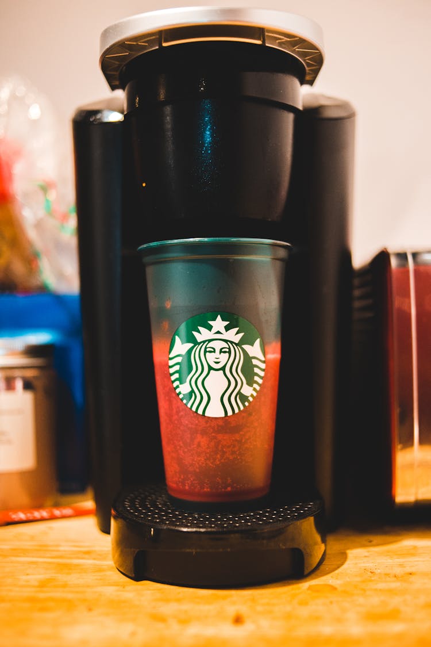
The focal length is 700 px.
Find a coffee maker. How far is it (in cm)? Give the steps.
Pixel: (216, 181)
Edges: (208, 6), (219, 585)
Size in the image = √((219 - 208)² + (585 - 6)²) = 579 px
Actual size ≈ 32.7 cm
Distance from the camera = focal length · actual size / size in the image = 700 · 32.7 / 579 = 39.5 cm
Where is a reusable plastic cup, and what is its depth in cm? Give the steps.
Pixel: (216, 362)
Edges: (214, 238), (218, 500)
Size in the image = √((218 - 214)² + (500 - 238)²) = 262 px
Actual size ≈ 14.4 cm
Distance from the camera = focal length · actual size / size in the image = 700 · 14.4 / 262 = 38.5 cm
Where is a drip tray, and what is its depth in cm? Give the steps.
Pixel: (215, 540)
Edges: (110, 534), (323, 544)
Size in the image = √((323 - 110)² + (544 - 534)²) = 213 px
Actual size ≈ 11.2 cm
Distance from the camera = focal length · actual size / size in the image = 700 · 11.2 / 213 = 36.8 cm
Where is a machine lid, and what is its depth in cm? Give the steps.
Pixel: (210, 30)
Edges: (102, 37), (320, 31)
Size in the image = √((320 - 102)² + (37 - 31)²) = 218 px
Actual size ≈ 11.3 cm
Distance from the camera = focal length · actual size / size in the image = 700 · 11.3 / 218 = 36.3 cm
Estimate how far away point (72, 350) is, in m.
0.524
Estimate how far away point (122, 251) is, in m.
0.427
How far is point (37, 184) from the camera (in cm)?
53.8
